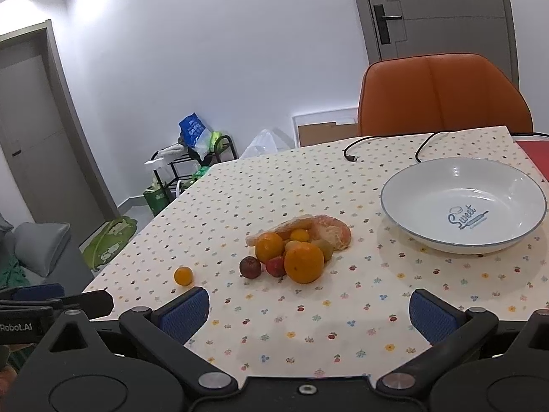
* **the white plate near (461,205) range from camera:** 370 mm
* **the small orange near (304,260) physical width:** 41 mm
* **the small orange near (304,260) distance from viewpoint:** 313 mm
